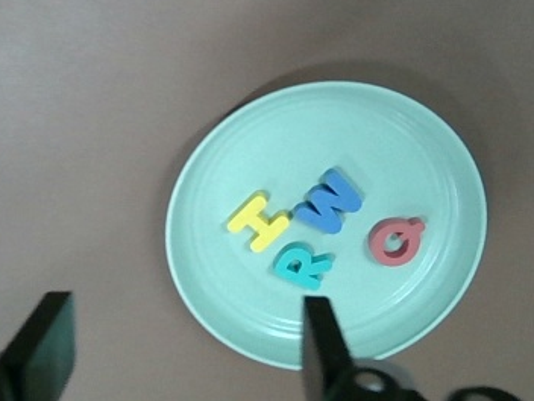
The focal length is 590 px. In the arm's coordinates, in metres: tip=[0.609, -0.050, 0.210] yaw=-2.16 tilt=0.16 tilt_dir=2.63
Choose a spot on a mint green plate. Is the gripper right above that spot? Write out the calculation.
Mint green plate: at (410, 167)
Going straight down, the gripper lands at: (203, 140)
Offset right in the picture ≈ 0.132 m
Offset up in the picture ≈ -0.026 m
Picture right, in the arm's axes = (cos(yaw), sin(yaw)) = (cos(-2.16), sin(-2.16)) = (-0.556, -0.831)
Picture up, in the arm's axes = (-sin(yaw), cos(yaw)) = (0.831, -0.556)
Move = offset right * picture right + offset up * picture up = 0.132 * (-0.556, -0.831) + (-0.026) * (0.831, -0.556) = (-0.095, -0.095) m
New position = tip + move = (0.609, -0.050) + (-0.095, -0.095) = (0.514, -0.145) m
Length of the move = sqrt((-0.095)^2 + (-0.095)^2) = 0.134 m
Lined up (within 0.02 m)? 0.134 >= 0.02, so no
